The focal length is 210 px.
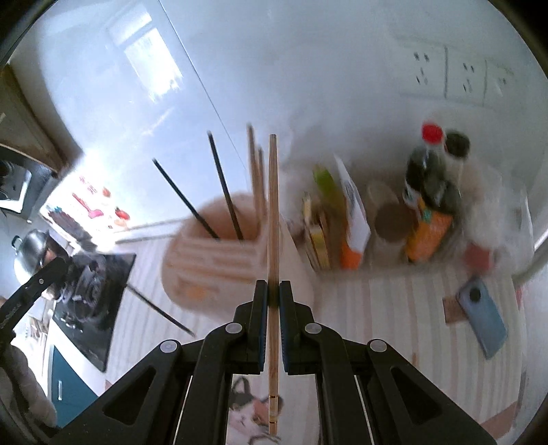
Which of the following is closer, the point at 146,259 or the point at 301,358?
the point at 301,358

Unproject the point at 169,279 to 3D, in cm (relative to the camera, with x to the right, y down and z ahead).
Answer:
(-9.5, 4.1, 16.8)

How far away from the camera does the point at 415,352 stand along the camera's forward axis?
0.24 metres

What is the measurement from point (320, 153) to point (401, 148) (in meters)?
0.15

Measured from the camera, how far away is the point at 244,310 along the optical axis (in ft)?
0.30

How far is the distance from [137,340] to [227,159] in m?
0.43

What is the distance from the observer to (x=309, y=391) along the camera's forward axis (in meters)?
0.25

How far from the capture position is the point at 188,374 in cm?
5.9

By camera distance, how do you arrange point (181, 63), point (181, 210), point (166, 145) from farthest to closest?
1. point (181, 210)
2. point (166, 145)
3. point (181, 63)

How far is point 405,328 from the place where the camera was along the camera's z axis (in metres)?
0.27

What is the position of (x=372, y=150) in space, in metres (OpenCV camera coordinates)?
(0.171, -0.147, 0.323)

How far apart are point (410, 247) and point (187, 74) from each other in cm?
46.3

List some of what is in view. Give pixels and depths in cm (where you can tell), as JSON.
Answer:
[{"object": "light wooden chopstick", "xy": [272, 240], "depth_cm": 12.5}, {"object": "striped countertop", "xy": [394, 308], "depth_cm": 29.5}, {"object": "blue phone", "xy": [483, 322]}, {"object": "pale utensil holder", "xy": [219, 253], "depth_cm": 17.5}]

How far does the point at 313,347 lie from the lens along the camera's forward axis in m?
0.07

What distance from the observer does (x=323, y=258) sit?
0.33 meters

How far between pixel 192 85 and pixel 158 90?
7.1cm

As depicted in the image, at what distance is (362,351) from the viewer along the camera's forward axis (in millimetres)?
64

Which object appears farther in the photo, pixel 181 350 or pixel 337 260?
pixel 337 260
